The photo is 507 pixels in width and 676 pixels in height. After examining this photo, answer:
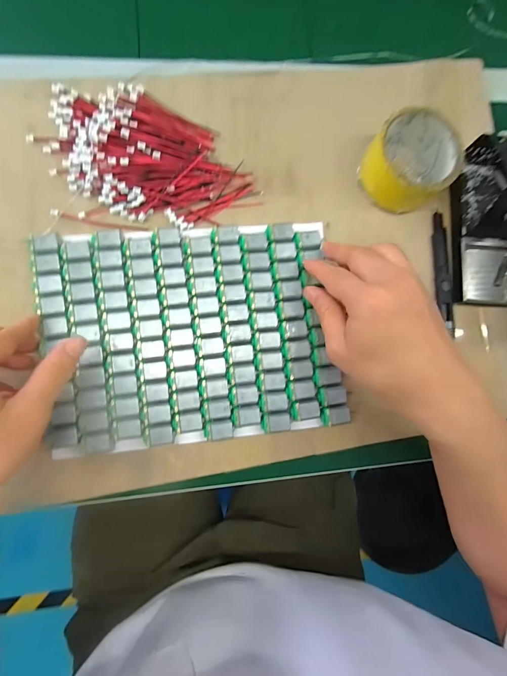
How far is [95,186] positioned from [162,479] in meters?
0.283

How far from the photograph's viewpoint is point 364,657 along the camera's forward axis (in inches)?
9.80

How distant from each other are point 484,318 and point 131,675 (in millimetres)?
459

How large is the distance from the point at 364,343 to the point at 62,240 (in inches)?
11.13

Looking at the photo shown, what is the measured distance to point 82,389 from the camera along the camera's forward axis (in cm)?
29.6

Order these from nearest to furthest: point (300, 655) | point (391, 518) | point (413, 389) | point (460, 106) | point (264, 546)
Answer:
point (413, 389) < point (300, 655) < point (460, 106) < point (264, 546) < point (391, 518)

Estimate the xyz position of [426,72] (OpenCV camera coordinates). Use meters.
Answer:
(0.193, -0.296, 0.371)

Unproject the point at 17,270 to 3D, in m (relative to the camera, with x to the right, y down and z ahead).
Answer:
(-0.219, -0.062, 0.309)

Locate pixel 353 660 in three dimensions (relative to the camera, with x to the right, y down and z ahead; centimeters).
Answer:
(7.5, 24.2, 25.0)

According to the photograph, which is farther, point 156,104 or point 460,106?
point 460,106

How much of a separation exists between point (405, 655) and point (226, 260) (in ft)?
1.126

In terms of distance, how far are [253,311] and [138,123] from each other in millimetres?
216

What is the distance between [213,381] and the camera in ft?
1.016

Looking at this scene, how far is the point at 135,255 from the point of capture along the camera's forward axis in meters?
0.312

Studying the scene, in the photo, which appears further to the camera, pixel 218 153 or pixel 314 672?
pixel 218 153

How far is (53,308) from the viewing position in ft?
0.985

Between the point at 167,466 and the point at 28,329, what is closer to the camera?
the point at 28,329

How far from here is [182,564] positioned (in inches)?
16.64

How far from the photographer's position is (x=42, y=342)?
11.74 inches

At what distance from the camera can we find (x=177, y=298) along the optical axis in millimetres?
313

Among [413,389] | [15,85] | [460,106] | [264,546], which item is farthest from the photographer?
[264,546]

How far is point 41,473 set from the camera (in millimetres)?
302

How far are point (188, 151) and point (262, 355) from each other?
8.50 inches
